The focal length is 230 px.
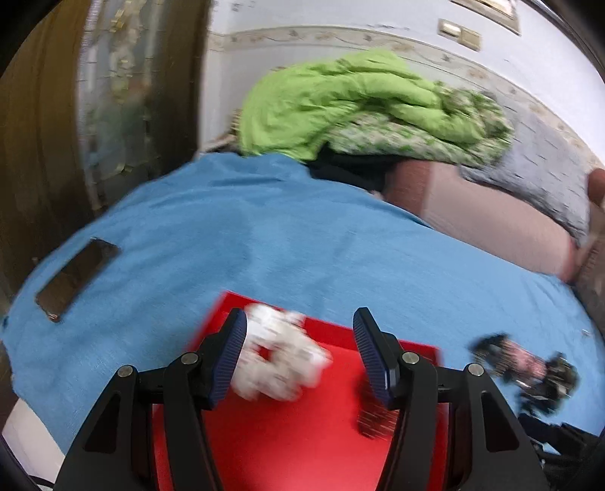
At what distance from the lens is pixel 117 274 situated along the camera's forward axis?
0.773 feet

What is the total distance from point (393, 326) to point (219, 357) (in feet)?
0.757

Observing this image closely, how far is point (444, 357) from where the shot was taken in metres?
0.220

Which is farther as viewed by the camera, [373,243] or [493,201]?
[493,201]

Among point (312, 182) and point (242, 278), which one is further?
point (312, 182)

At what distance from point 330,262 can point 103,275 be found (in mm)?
327

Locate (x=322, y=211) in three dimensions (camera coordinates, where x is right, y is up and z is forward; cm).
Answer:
(4.3, 8.2, 46.0)

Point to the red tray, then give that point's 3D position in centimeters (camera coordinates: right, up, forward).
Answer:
(302, 434), at (0.2, -14.3, 14.1)

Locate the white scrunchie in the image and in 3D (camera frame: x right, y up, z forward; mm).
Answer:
[281, 357], at (-14, -78, 160)

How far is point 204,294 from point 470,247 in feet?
1.969

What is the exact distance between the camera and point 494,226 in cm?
47.9

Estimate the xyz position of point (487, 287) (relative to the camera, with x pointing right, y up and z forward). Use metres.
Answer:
(0.372, -0.070, 0.348)

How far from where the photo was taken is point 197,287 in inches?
9.91

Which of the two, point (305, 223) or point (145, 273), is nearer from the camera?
point (145, 273)

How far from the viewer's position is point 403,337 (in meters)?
0.242

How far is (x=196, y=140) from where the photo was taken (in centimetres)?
91.4

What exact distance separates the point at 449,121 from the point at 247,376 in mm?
687

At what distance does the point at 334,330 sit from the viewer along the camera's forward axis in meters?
0.204

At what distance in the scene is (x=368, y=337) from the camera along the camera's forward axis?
0.089 m
